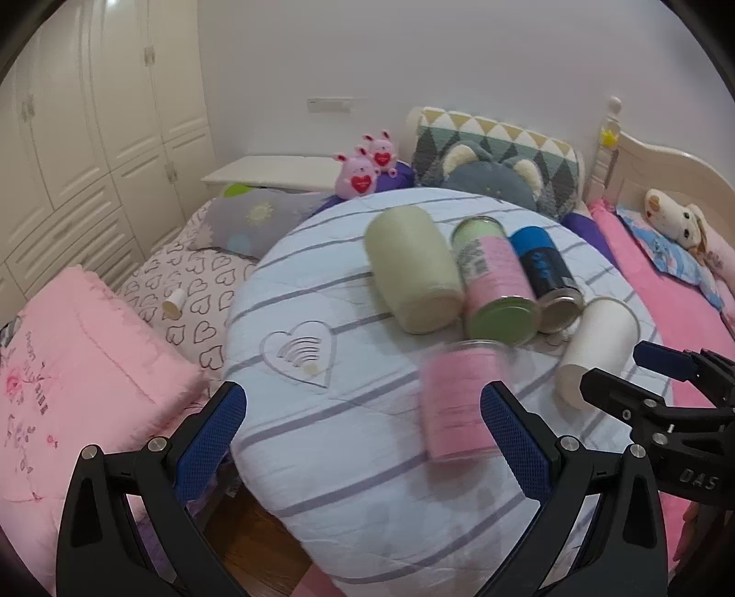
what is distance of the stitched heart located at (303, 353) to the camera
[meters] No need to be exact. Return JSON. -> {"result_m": 0.23}
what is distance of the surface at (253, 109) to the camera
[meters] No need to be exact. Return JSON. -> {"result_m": 1.28}
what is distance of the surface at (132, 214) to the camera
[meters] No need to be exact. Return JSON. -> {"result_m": 1.17}
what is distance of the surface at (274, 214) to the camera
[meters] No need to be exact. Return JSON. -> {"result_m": 0.98}
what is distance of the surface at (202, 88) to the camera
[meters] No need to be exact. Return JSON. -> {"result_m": 1.23}
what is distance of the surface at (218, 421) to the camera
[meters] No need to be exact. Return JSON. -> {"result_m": 0.08}
